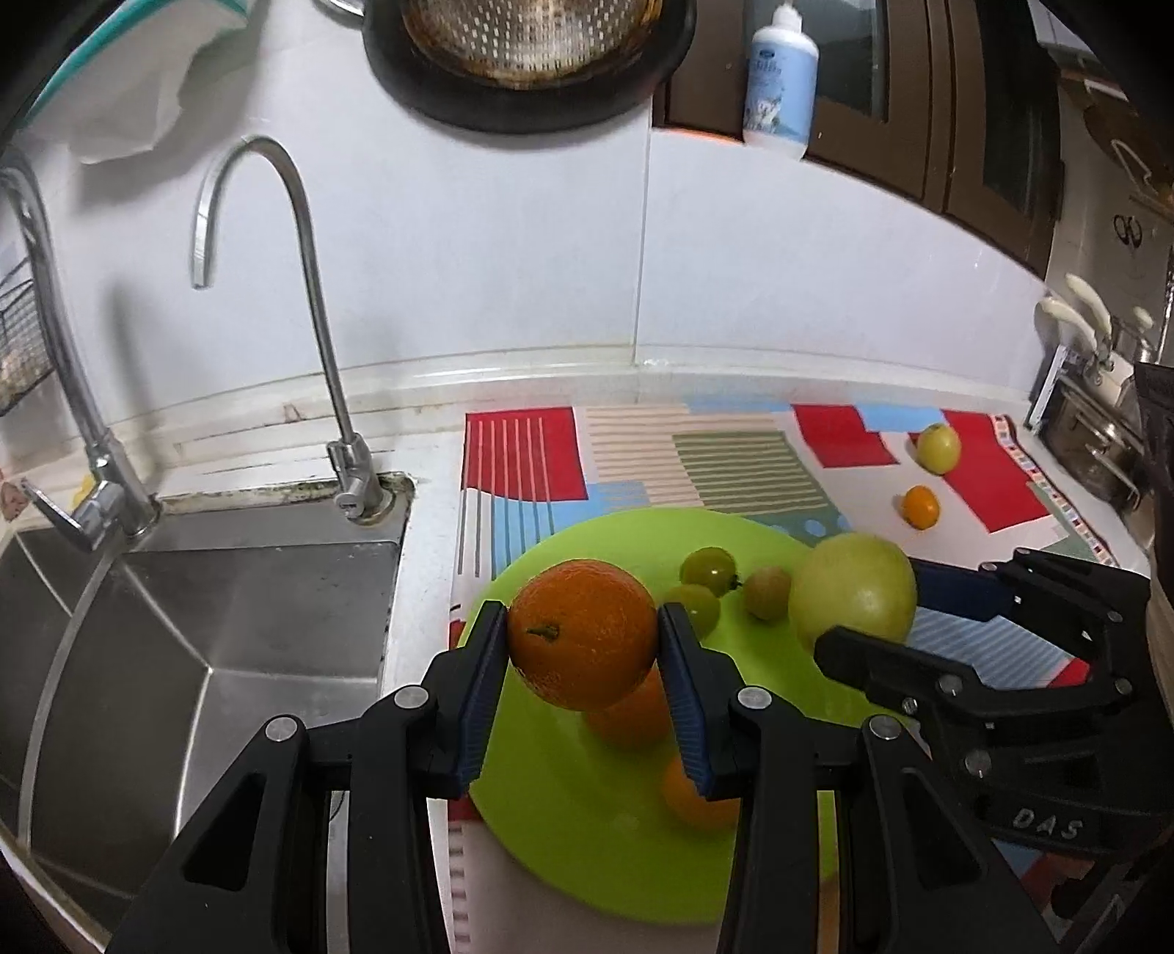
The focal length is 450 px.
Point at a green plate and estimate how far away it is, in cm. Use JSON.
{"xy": [572, 806], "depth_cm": 14.5}
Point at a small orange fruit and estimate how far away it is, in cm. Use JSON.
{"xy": [580, 627], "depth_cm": 10.1}
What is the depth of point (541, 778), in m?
0.153
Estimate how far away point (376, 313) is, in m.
0.312
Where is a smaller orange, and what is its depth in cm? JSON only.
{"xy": [919, 505], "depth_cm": 28.1}
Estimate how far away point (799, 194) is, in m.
0.284
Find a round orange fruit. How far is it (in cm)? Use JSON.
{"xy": [637, 720], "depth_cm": 15.6}
